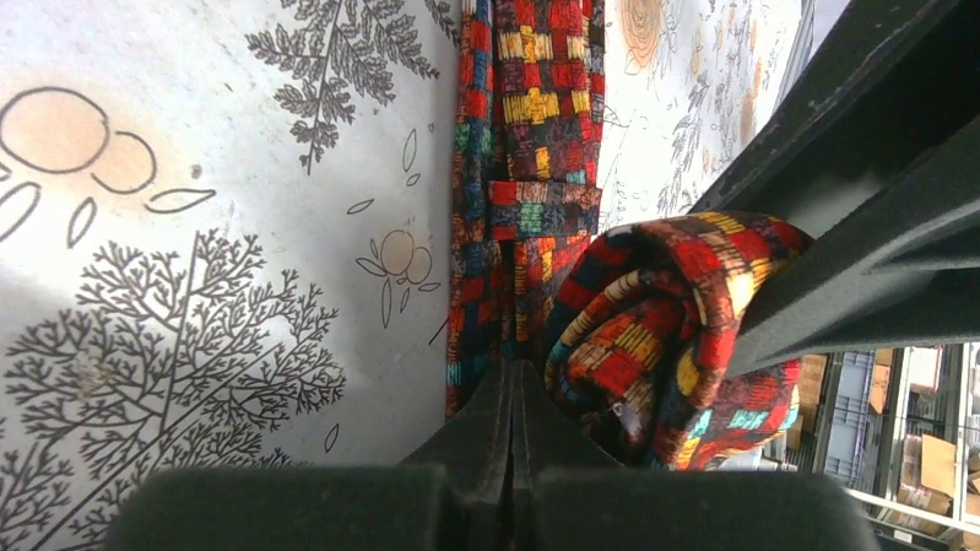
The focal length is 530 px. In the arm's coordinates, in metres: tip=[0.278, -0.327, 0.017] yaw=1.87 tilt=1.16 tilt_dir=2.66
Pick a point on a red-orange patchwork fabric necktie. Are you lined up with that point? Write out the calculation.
Red-orange patchwork fabric necktie: pixel (529, 122)
Spot straight below the gripper: (515, 366)
Gap right in the picture ≈ -0.002 m
Gap up in the picture ≈ 0.065 m
Picture right, in the arm's axes = (cos(yaw), sin(yaw)) = (cos(1.87), sin(1.87)) = (-0.295, 0.956)
Picture up, in the arm's axes = (-sin(yaw), cos(yaw)) = (-0.956, -0.295)
Move = gap right × picture right + gap up × picture up = -0.002 × (-0.295, 0.956) + 0.065 × (-0.956, -0.295) = (-0.062, -0.021) m
New position = tip + move = (0.278, -0.327) + (-0.062, -0.021) = (0.216, -0.348) m
Distance to move = √((-0.062)² + (-0.021)²) = 0.065 m
Lined up (within 0.02 m)? 0.065 ≥ 0.02, so no
